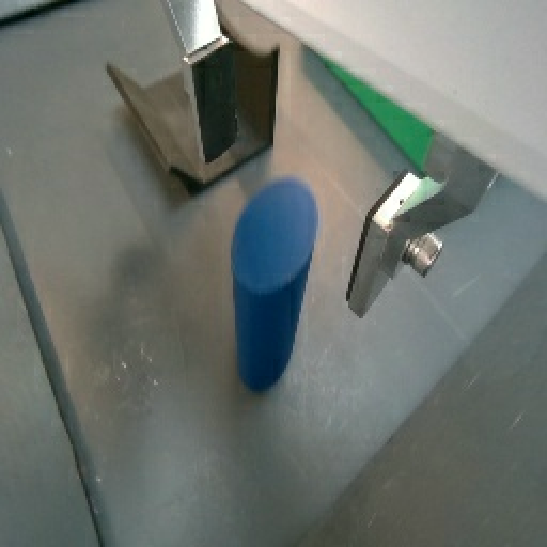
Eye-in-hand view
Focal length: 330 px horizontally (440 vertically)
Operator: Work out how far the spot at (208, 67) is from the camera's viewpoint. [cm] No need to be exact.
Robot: Roughly 13 centimetres.
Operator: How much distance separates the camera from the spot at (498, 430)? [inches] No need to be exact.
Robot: It's about 7 inches away.
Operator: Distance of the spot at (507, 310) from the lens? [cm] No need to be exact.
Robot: 24 centimetres from the camera.
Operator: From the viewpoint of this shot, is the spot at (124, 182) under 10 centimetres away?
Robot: No.
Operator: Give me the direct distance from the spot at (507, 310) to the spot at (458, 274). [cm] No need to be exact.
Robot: Approximately 4 centimetres.
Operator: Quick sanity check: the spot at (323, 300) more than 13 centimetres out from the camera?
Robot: Yes.
